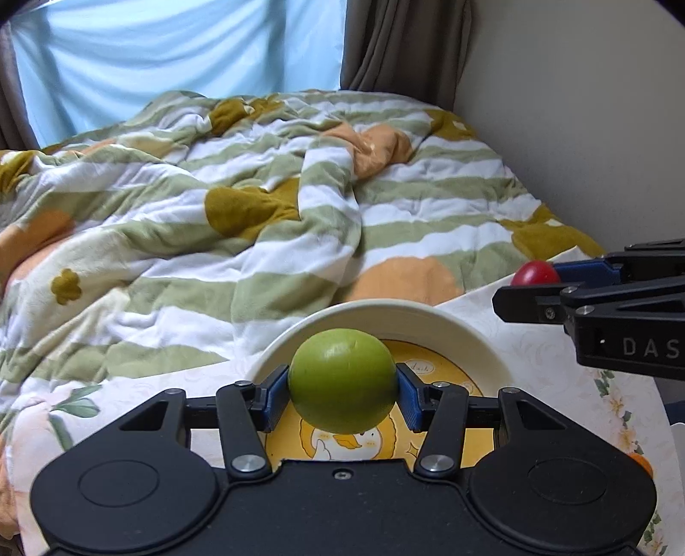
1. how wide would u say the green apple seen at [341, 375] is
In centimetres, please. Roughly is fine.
around 4 centimetres
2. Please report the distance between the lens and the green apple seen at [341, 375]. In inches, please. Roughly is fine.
around 5 inches
